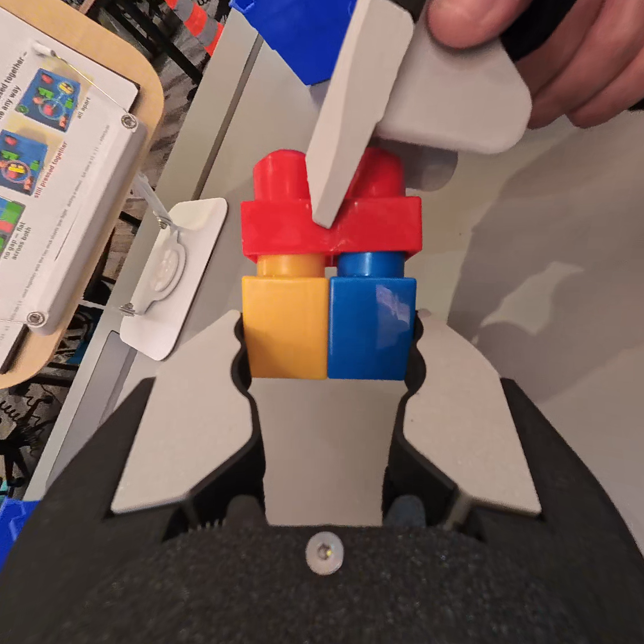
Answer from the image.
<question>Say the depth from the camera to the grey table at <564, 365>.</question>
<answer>~159 millimetres</answer>
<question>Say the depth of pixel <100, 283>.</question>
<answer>~1733 millimetres</answer>
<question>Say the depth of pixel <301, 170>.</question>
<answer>~111 millimetres</answer>
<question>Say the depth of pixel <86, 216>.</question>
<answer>~280 millimetres</answer>
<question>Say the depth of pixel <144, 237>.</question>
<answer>~552 millimetres</answer>
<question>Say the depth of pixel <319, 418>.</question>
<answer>~235 millimetres</answer>
